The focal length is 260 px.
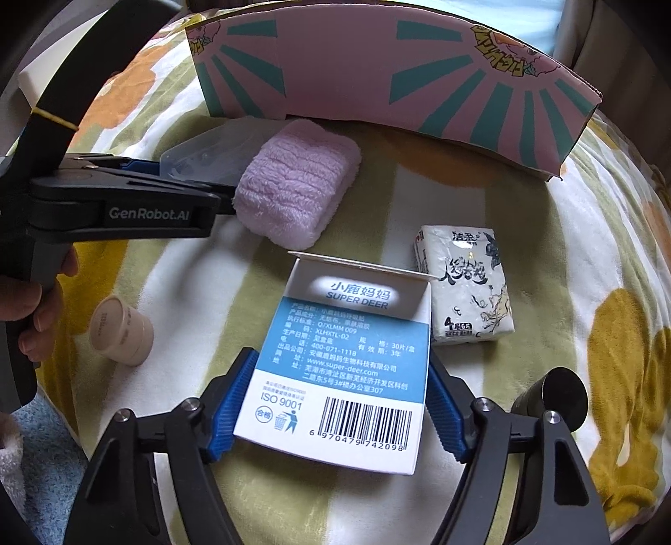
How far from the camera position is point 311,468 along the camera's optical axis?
9.6cm

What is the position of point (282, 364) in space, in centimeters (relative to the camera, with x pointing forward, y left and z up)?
(9.2, 2.0, -3.1)

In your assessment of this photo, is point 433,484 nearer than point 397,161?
Yes

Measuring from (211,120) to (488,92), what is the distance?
0.749 ft

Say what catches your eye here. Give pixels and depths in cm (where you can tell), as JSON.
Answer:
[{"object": "dark cylinder", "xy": [553, 398]}, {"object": "tissue pack", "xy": [466, 284], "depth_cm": 11.5}, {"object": "beige round jar", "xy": [122, 331], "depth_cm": 9.9}]

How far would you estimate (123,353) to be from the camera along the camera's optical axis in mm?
102

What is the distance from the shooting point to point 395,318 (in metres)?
0.101

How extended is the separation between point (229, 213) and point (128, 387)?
0.129m

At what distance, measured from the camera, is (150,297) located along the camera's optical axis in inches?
5.14

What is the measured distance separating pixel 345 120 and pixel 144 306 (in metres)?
0.198

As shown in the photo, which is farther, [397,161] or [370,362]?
[397,161]

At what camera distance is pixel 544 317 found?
118mm

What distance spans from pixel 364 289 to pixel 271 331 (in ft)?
0.137

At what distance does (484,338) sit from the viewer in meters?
0.108

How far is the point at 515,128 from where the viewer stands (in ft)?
0.422

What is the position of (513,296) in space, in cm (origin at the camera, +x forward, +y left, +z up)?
(12.6, -10.5, -0.9)

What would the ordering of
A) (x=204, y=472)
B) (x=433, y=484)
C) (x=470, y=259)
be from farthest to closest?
(x=470, y=259), (x=433, y=484), (x=204, y=472)

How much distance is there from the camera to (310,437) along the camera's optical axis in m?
0.078
